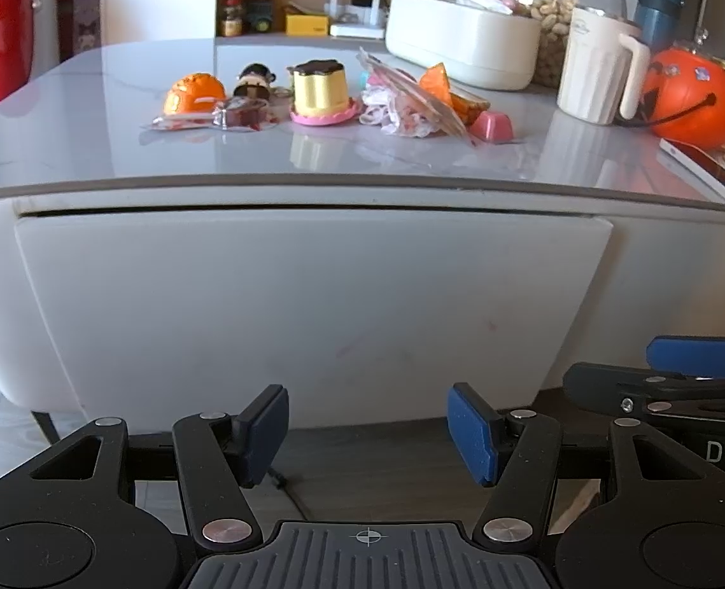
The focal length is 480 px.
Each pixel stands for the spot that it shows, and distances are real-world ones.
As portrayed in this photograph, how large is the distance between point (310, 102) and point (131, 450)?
323 mm

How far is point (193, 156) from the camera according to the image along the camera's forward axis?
0.30m

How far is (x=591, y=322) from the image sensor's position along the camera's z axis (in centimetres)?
42.7

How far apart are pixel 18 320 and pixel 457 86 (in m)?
0.54

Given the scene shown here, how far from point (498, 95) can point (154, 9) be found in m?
1.49

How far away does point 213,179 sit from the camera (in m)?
0.28

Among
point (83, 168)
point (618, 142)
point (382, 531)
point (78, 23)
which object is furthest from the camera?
point (78, 23)

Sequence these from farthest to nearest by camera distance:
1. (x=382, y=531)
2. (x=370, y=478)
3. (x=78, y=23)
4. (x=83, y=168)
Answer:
1. (x=78, y=23)
2. (x=370, y=478)
3. (x=83, y=168)
4. (x=382, y=531)

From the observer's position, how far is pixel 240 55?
22.98 inches

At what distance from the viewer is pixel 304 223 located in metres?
0.30

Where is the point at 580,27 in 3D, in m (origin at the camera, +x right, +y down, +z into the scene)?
(0.251, -0.307, 0.444)

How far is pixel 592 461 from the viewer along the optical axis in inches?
3.53

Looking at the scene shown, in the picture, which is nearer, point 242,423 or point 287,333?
point 242,423

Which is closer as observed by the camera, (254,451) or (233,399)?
(254,451)

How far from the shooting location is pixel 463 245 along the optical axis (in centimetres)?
32.8

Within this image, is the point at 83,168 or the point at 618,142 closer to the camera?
the point at 83,168

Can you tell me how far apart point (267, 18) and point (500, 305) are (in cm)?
170.6

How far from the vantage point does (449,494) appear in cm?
54.2

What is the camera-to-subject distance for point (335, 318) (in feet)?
1.15

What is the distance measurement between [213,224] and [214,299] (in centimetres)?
6.1

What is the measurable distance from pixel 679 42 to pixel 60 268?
81.3 cm

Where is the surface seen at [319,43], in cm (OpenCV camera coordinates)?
(-7.3, -41.3, 70.6)

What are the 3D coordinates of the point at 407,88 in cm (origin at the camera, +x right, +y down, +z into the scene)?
(3.5, -16.4, 35.2)
